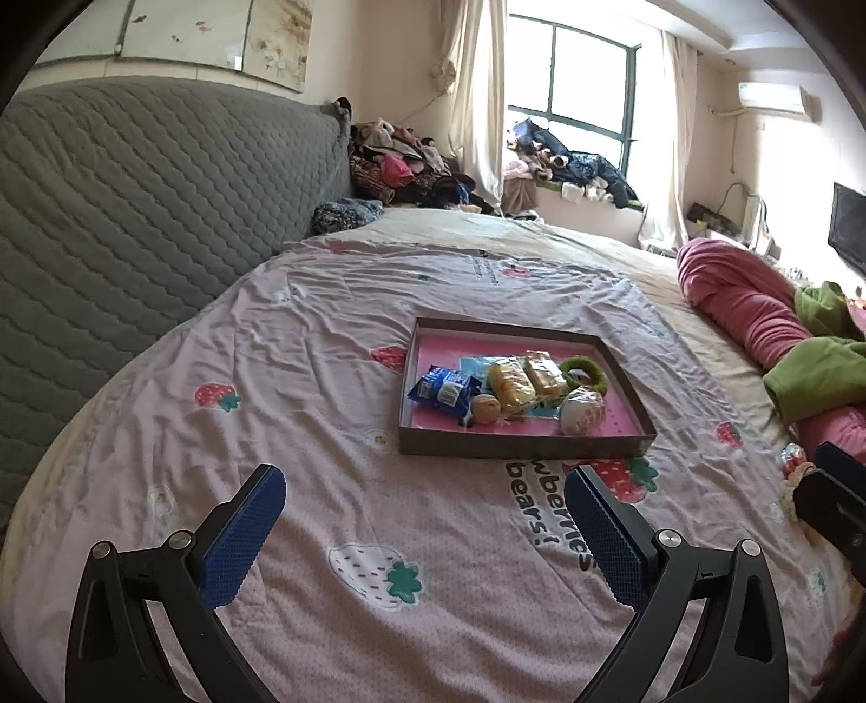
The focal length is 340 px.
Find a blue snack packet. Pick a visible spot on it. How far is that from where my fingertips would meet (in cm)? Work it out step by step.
Where the fingertips would meet: pixel (427, 457), depth ≈ 13.1 cm
Blue snack packet: pixel (443, 389), depth ≈ 37.6 cm
Forward = object depth - fingertip depth = 37.6 - 13.1 = 24.5 cm
Right of the fingertips ≈ 1.7 cm
Down from the fingertips ≈ -1.4 cm
Distance = sqrt(forward^2 + right^2 + down^2) = sqrt(24.5^2 + 1.7^2 + (-1.4)^2) = 24.6 cm
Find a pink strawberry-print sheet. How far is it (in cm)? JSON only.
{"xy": [494, 606], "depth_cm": 20.4}
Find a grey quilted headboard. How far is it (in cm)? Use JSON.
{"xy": [199, 159], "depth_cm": 51.1}
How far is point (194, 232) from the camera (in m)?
0.550
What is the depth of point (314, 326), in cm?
51.6
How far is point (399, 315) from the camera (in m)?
0.553
